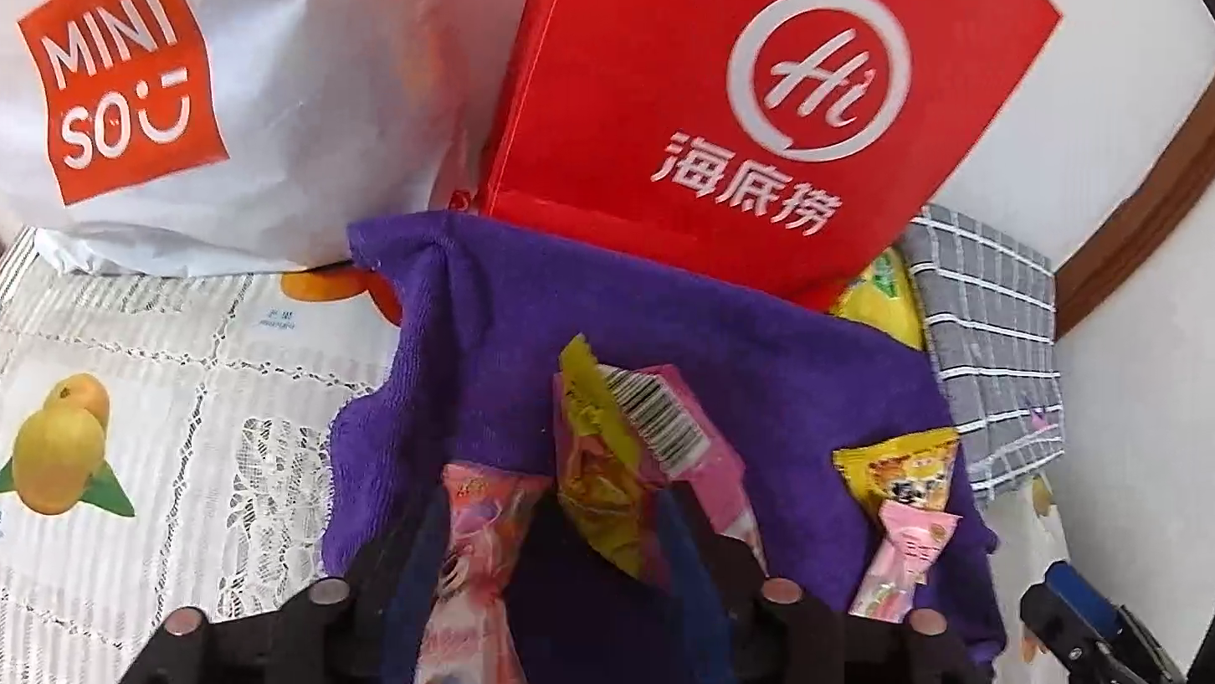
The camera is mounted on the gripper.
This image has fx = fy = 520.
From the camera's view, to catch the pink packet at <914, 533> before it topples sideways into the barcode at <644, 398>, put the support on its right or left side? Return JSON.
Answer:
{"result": "left"}
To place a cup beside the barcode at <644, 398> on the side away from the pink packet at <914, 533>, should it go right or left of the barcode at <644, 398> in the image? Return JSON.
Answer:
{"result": "left"}
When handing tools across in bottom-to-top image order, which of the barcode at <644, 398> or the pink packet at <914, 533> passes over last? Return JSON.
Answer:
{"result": "the barcode"}
